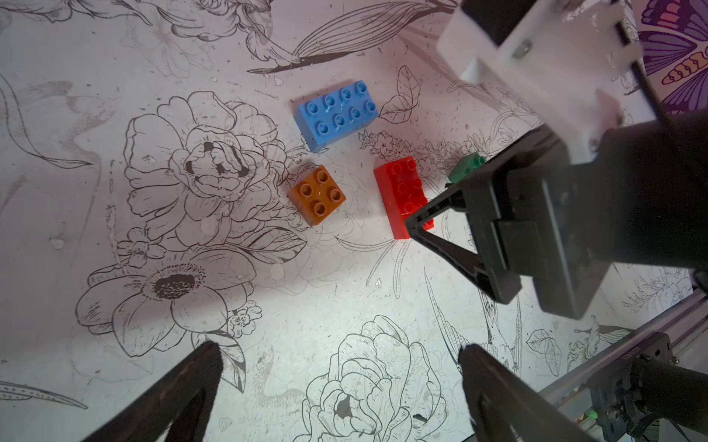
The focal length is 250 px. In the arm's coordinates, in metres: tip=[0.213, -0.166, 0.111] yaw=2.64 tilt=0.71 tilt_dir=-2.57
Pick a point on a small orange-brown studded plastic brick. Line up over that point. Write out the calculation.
Small orange-brown studded plastic brick: pixel (315, 195)
Spot straight below the gripper: (291, 307)
Gap right in the picture ≈ 0.012 m
Gap up in the picture ≈ 0.078 m
Picture right, in the arm's axes = (cos(yaw), sin(yaw)) = (cos(2.64), sin(2.64)) = (-0.877, 0.481)
Picture up, in the arm's axes = (-sin(yaw), cos(yaw)) = (-0.481, -0.877)
Move = gap right × picture right + gap up × picture up = 0.012 × (-0.877, 0.481) + 0.078 × (-0.481, -0.877) = (-0.048, -0.063) m
New position = tip + move = (0.213, -0.166) + (-0.048, -0.063) = (0.165, -0.229) m
Distance to move = √((-0.048)² + (-0.063)²) = 0.079 m
Already lined up (within 0.02 m)? 0.079 ≥ 0.02, so no
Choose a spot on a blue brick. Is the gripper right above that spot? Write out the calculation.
Blue brick: pixel (337, 114)
Spot straight below the gripper: (291, 307)
Gap right in the picture ≈ 0.029 m
Gap up in the picture ≈ 0.143 m
Picture right, in the arm's axes = (cos(yaw), sin(yaw)) = (cos(2.64), sin(2.64)) = (-0.877, 0.481)
Picture up, in the arm's axes = (-sin(yaw), cos(yaw)) = (-0.481, -0.877)
Move = gap right × picture right + gap up × picture up = 0.029 × (-0.877, 0.481) + 0.143 × (-0.481, -0.877) = (-0.094, -0.111) m
New position = tip + move = (0.213, -0.166) + (-0.094, -0.111) = (0.119, -0.277) m
Distance to move = √((-0.094)² + (-0.111)²) = 0.145 m
Lined up (within 0.02 m)? 0.145 ≥ 0.02, so no
